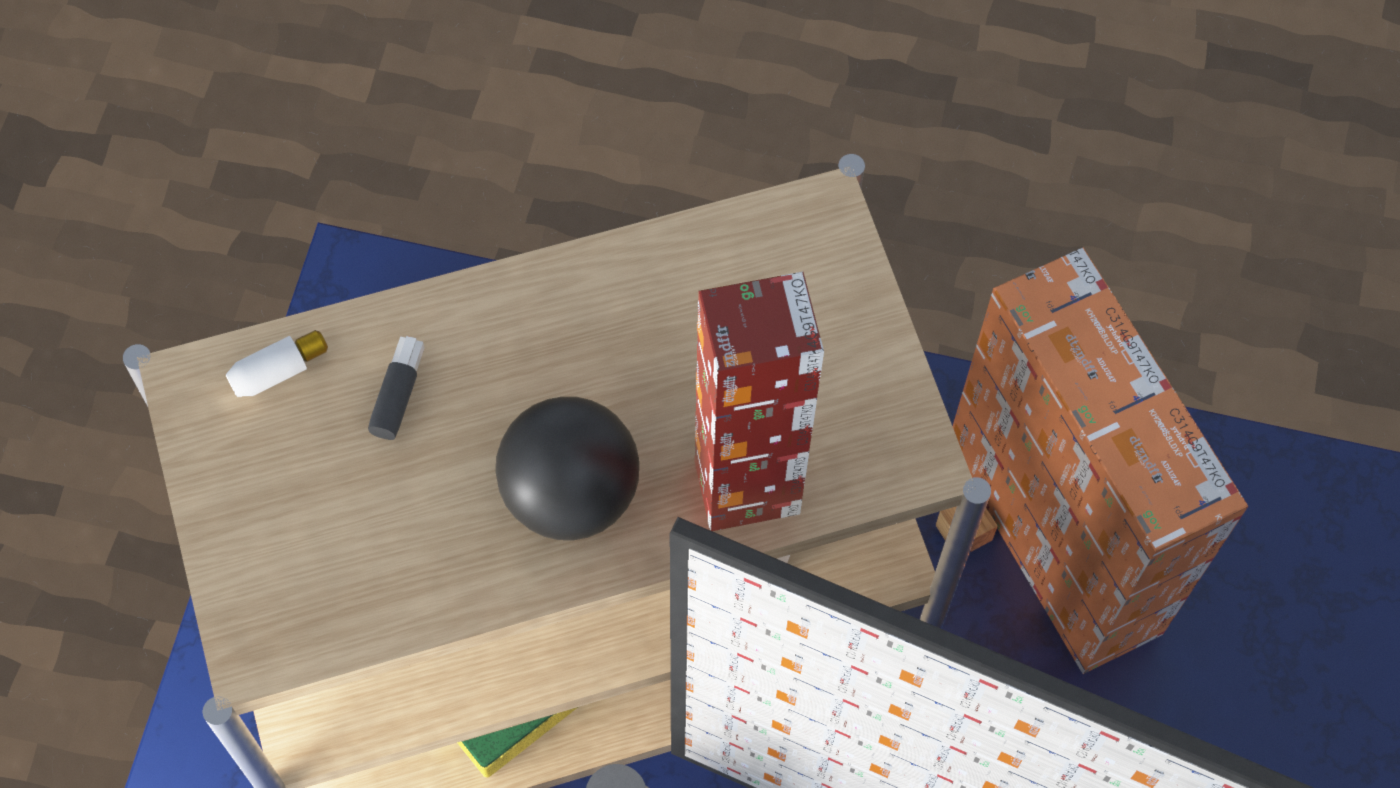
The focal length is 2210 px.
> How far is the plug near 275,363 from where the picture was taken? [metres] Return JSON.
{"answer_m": 1.06}
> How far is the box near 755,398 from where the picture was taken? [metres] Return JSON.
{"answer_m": 0.91}
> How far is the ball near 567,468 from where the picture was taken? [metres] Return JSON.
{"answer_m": 0.99}
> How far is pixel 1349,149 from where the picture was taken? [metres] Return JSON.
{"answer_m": 2.52}
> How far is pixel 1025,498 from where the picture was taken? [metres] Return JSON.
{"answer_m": 1.31}
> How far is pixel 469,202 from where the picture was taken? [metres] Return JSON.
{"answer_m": 2.48}
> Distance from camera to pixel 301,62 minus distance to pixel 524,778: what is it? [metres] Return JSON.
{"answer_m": 1.25}
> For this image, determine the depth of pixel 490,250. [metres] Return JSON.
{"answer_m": 2.46}
